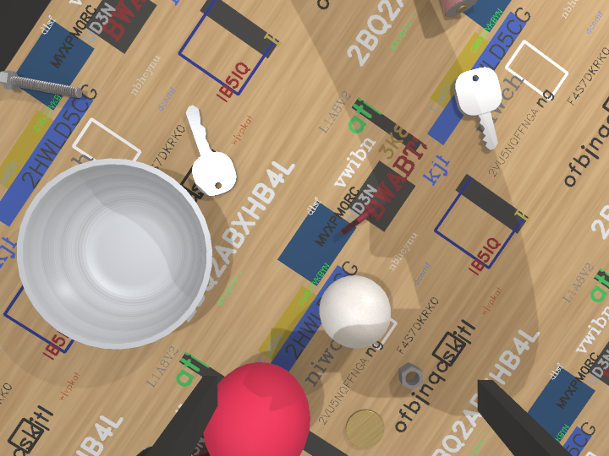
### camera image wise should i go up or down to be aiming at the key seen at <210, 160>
up

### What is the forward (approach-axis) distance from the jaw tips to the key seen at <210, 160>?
69mm

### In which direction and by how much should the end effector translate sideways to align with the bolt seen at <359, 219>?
13mm to the right

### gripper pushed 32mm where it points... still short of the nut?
yes

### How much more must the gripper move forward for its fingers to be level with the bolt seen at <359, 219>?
75mm

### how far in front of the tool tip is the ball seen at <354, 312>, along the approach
40mm

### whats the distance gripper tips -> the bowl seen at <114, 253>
154mm

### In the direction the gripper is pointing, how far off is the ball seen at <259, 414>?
24mm

